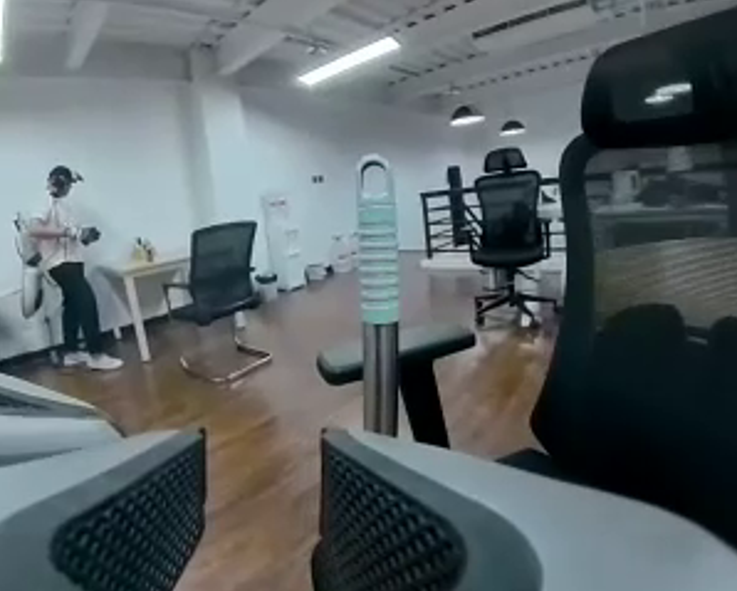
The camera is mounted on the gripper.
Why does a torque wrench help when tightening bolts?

It lets you tighten a bolt to a set torque, so it is neither too loose nor too tight.

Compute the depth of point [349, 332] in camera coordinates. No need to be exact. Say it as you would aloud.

two hundred eighty-six centimetres

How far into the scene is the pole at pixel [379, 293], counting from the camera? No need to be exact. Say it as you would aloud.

twenty-one centimetres

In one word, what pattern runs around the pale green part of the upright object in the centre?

Ridges

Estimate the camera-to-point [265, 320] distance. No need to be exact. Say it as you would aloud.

three hundred thirty centimetres

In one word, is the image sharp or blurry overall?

Blurry

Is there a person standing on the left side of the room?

Yes, one person is standing there.

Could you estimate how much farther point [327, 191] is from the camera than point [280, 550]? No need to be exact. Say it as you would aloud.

three hundred eighty-four centimetres

